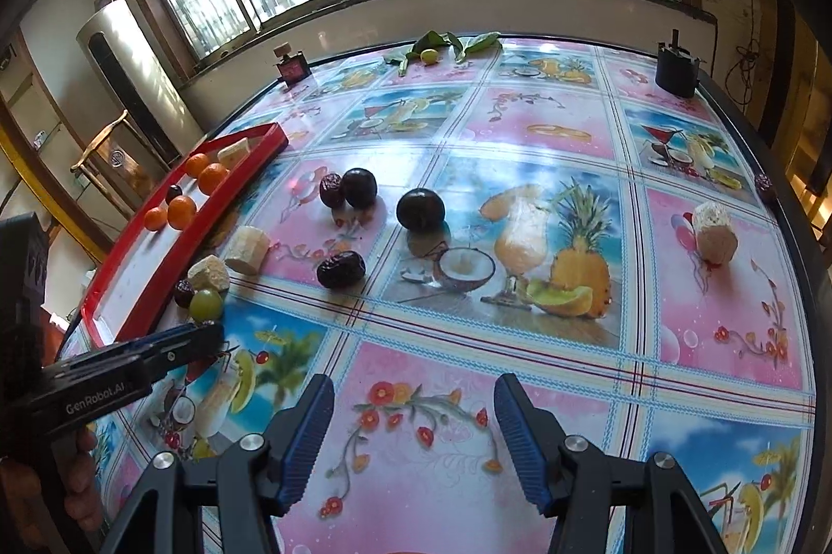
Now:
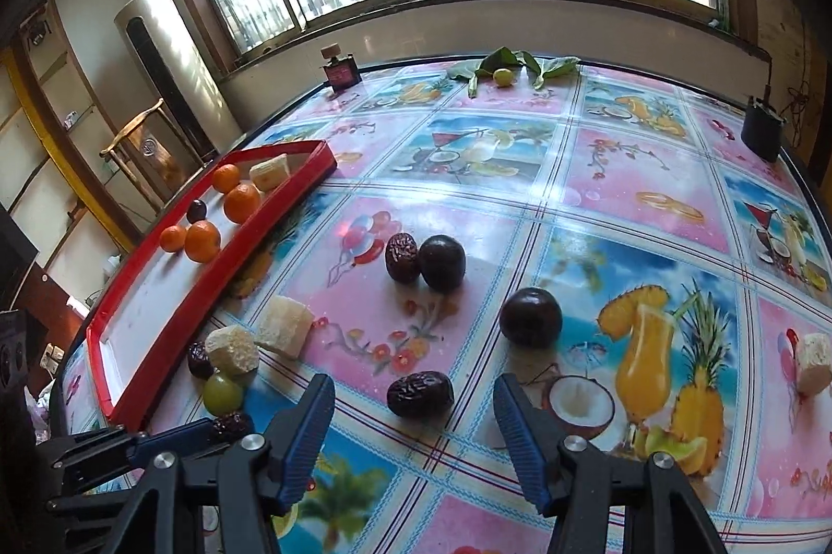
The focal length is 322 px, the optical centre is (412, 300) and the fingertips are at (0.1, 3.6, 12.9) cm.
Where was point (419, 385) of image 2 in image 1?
[337, 258]
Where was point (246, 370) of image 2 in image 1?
[220, 288]
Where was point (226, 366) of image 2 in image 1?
[204, 284]
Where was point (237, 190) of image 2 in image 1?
[208, 168]
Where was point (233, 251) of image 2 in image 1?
[207, 212]
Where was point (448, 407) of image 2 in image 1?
[361, 276]
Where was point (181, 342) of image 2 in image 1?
[167, 289]
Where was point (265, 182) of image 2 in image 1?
[231, 161]
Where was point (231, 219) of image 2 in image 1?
[204, 192]
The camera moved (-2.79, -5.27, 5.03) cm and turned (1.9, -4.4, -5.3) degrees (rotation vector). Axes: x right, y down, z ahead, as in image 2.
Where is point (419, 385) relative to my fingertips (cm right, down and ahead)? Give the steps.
Same point in image 1: (337, 258)
Lens distortion: small
Corrected for the turn = (337, 258) rotated by (-1.9, 4.4, 5.3) degrees = (366, 264)
Shift in y = 264 − 385 = -121 px
Pixels from centre = 264 − 300 = -36 px
Depth = (focal length × move down − pixels from centre × move ahead) ÷ shift = (322 × (-5.27) − (-36) × 5.03) ÷ (-121) = (-1696.94 − (-181.08)) ÷ (-121) = -1515.86 ÷ (-121) = 12.5 cm
Right of the camera = (x − centre x) × depth ÷ focal length = (419 − 412) × 12.5 ÷ 322 = 0.3 cm
Down from the camera = (y − centre y) × depth ÷ focal length = (385 − 300) × 12.5 ÷ 322 = 3.3 cm
From the fingertips = (right, down, depth) − fingertips = (0.3, 3.3, 12.5) − (0.1, 3.6, 12.9) = (0.2, -0.3, -0.4) cm
Would the fingertips close on that exact spot? yes
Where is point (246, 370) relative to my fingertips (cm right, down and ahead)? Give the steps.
Same point in image 1: (220, 288)
Lens distortion: too large to triangulate
Depth ≈ 16.0 cm
Right of the camera ≈ -9.3 cm
Down from the camera ≈ 3.9 cm
From the fingertips = (right, down, depth) − fingertips = (-9.3, 3.9, 16.0) − (0.1, 3.6, 12.9) = (-9.4, 0.3, 3.1) cm
Would the fingertips close on that exact spot? no
